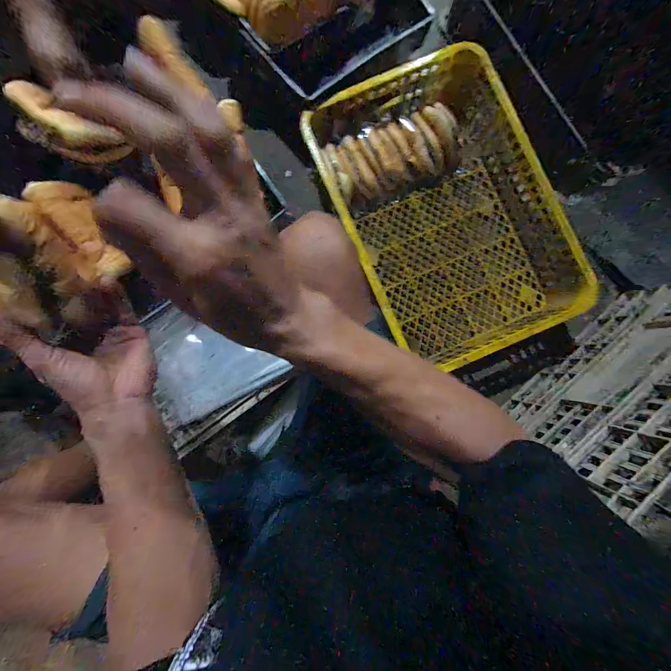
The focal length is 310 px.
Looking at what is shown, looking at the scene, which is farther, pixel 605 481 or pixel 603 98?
pixel 603 98

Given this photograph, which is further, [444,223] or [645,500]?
[444,223]

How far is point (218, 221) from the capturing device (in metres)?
0.16

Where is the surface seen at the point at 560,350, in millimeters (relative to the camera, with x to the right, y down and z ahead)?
(527, 34, 713)

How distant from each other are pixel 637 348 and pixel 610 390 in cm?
13.0

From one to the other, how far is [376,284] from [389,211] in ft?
0.81

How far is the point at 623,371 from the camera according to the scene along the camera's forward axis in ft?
1.78

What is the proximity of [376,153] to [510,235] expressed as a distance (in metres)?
0.38

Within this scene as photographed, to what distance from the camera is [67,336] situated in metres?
0.25

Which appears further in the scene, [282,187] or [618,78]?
[282,187]

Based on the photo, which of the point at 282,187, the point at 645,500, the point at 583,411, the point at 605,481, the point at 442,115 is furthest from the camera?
the point at 282,187

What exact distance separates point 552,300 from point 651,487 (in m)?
0.47

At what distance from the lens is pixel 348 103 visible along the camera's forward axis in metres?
0.66

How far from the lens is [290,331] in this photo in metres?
0.20

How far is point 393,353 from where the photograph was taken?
23.9 centimetres

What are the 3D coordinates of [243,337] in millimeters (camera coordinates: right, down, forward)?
(-58, 1, 191)

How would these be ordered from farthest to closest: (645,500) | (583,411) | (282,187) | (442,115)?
(282,187), (442,115), (583,411), (645,500)

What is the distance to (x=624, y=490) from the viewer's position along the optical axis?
14.96 inches

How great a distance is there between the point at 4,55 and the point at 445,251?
2.832 ft

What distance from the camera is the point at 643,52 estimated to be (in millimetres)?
522

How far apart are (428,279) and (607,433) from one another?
17.52 inches

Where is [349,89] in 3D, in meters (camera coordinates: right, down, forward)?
(0.029, -0.519, 0.643)

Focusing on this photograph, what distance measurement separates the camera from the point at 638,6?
510mm
